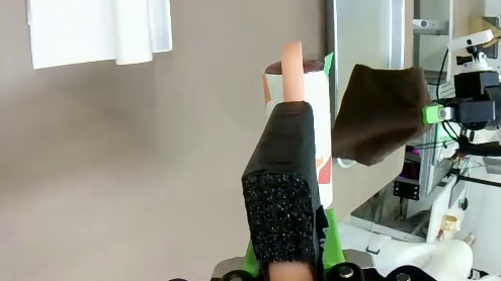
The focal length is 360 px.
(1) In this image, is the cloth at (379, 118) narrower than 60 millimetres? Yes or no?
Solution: no
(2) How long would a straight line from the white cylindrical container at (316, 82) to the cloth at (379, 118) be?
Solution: approximately 282 millimetres
